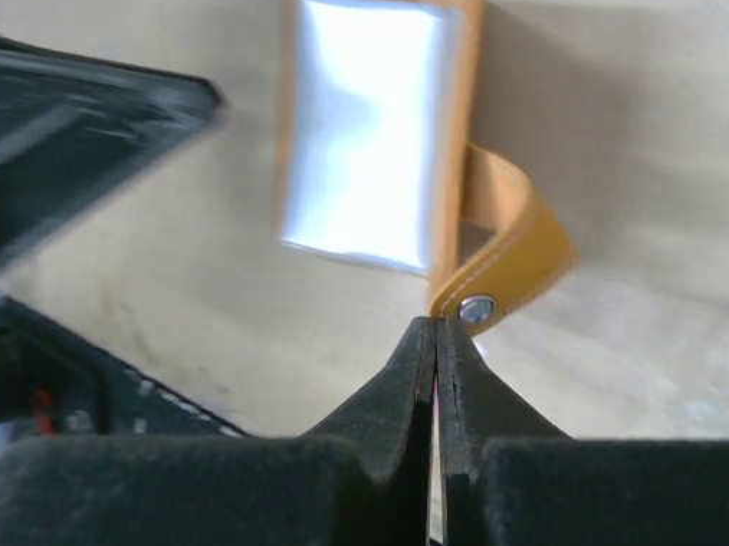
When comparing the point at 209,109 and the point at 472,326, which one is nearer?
the point at 472,326

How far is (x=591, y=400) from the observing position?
0.212m

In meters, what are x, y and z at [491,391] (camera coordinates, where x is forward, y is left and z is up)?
(0.096, -0.020, -0.019)

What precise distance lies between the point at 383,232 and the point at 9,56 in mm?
125

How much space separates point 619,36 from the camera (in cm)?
17.9

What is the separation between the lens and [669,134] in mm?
176

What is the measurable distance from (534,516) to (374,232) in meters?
0.211

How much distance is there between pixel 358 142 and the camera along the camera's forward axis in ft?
0.775

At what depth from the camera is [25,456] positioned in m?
0.037

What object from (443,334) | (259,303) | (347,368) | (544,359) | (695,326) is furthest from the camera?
(259,303)

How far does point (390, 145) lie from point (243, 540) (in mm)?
207

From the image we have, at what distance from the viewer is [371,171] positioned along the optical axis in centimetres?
23.5

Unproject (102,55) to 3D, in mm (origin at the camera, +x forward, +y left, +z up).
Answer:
(347, 137, 115)

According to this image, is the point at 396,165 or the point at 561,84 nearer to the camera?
the point at 561,84

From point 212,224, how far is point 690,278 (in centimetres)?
22.6

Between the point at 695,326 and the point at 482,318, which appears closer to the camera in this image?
the point at 482,318

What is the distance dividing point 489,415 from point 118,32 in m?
0.320

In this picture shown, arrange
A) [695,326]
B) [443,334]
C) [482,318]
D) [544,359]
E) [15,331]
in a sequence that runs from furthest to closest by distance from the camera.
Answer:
[15,331] → [544,359] → [695,326] → [482,318] → [443,334]

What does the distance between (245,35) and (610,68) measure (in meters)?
0.163

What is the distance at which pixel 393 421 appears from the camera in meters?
0.085

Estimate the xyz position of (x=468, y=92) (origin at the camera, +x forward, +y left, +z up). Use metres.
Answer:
(0.203, -0.035, 0.060)

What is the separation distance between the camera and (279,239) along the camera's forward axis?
0.292 m

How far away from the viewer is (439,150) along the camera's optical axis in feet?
0.715
